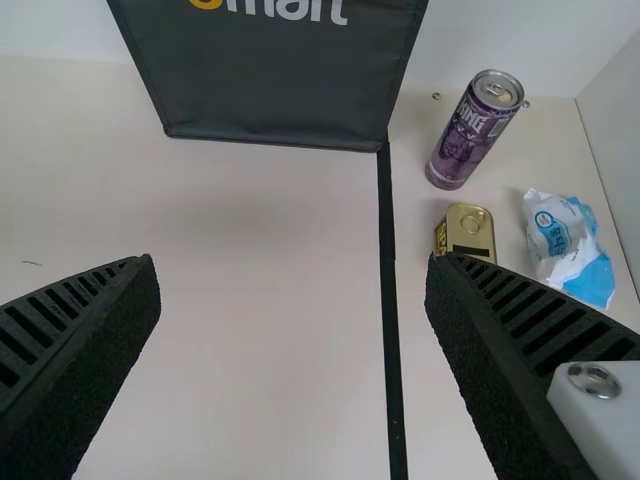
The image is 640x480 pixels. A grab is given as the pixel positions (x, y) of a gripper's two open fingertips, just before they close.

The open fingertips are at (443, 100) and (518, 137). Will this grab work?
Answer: Yes

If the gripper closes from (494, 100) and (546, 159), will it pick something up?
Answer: No

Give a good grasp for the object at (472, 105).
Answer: [[452, 93], [517, 127]]

